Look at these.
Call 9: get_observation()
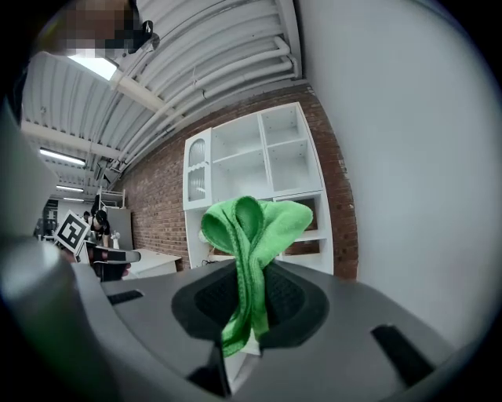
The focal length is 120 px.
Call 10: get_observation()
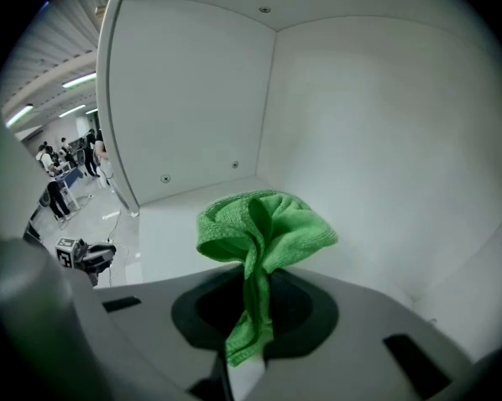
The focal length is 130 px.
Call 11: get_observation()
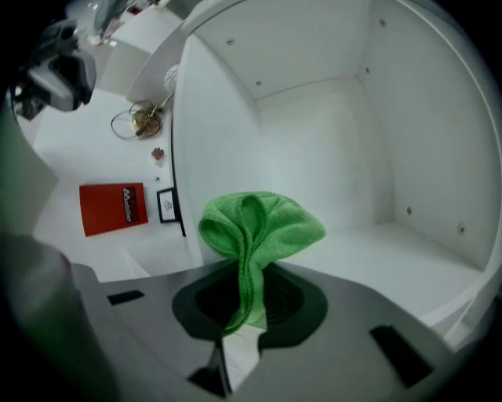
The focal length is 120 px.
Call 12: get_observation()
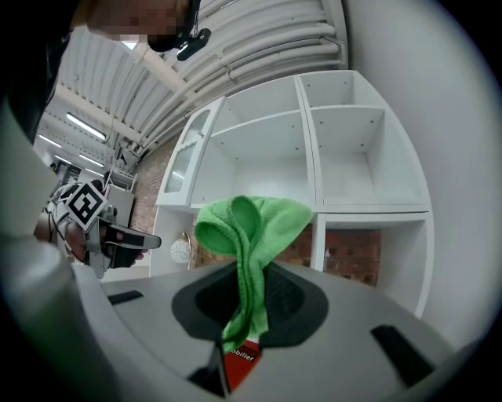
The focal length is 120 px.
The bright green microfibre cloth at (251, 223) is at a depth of 10.0 cm.
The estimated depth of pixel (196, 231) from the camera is 10.4 cm.
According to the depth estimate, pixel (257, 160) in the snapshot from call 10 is 27.1 cm from the camera.
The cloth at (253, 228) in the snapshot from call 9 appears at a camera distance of 9.7 cm.
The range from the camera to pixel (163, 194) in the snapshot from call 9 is 149.3 cm.
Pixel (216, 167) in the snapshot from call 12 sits 53.1 cm from the camera.
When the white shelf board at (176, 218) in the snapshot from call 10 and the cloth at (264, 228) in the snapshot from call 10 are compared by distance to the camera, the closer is the cloth.
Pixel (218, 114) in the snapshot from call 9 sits 129.4 cm from the camera.
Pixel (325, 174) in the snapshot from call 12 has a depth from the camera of 45.8 cm.
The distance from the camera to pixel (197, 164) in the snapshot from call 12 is 43.7 cm.
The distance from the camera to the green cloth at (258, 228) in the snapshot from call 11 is 10.5 cm.
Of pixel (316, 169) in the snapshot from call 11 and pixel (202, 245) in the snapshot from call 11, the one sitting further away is pixel (316, 169) in the snapshot from call 11.
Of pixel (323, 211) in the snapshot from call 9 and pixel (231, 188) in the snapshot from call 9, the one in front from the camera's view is pixel (323, 211) in the snapshot from call 9.
